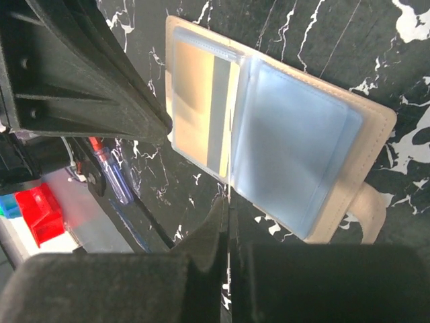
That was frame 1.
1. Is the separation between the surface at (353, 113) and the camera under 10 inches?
yes
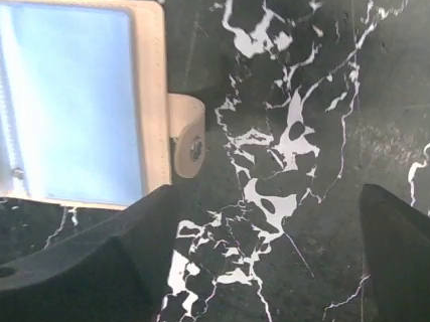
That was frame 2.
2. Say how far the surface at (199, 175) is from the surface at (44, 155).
3.0 inches
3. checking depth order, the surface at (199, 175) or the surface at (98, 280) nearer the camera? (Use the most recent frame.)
the surface at (98, 280)
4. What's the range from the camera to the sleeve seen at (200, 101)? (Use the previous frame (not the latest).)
7.9 inches
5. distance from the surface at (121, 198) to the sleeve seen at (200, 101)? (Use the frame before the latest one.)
9.5 inches
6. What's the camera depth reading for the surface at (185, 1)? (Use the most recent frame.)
7.2 inches
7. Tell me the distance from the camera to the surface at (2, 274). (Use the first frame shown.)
81.2 inches
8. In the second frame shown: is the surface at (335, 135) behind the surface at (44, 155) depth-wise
no
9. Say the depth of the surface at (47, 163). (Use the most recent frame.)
8.9 inches
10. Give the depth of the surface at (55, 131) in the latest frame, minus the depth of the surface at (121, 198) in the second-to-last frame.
-7.0 inches
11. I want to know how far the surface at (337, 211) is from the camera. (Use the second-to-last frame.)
6.4 inches
